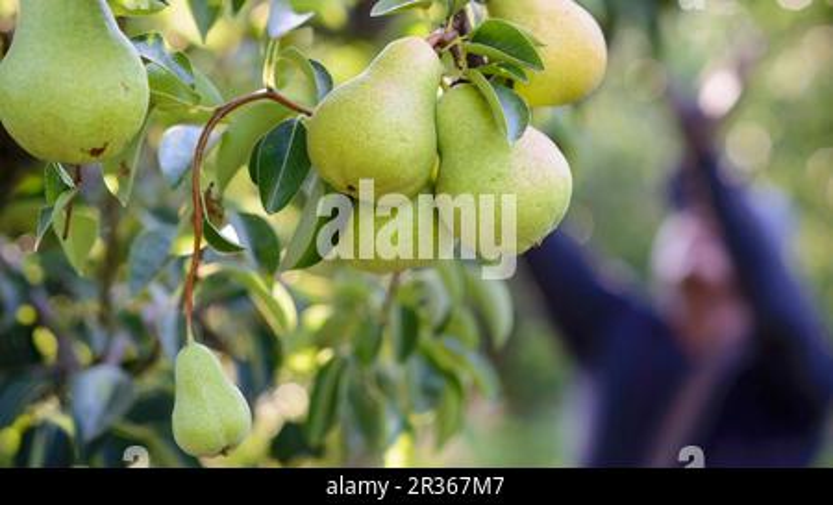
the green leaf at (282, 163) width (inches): 1.1
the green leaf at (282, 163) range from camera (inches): 39.2
